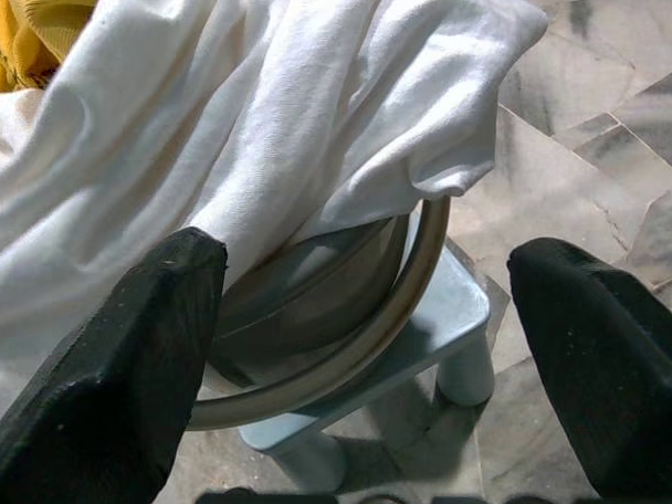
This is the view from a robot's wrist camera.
What's the distance to the basin at (345,347) from the camera position?
A) 10.7 in B) 23.5 in C) 51.6 in D) 113.1 in
A

Point (602,295) closer than point (115,139)?
A) Yes B) No
A

Figure out whether point (437,39) or point (616,139) is nearer the camera.
A) point (616,139) B) point (437,39)
B

What distance is point (329,103) from the camera at?
A) 6.0 in B) 8.7 in
A

distance camera point (484,14)
A) 3.0 in B) 6.1 in C) 24.6 in D) 12.2 in
B

How far does the camera sit from point (178,191)?
A) 3.0 in B) 1.5 in C) 11.4 in D) 5.8 in
D

If you stretched a string from point (616,139) straight to the basin at (345,347), how long would it be?
A) 66.5 in B) 31.4 in C) 14.8 in D) 7.0 in
B

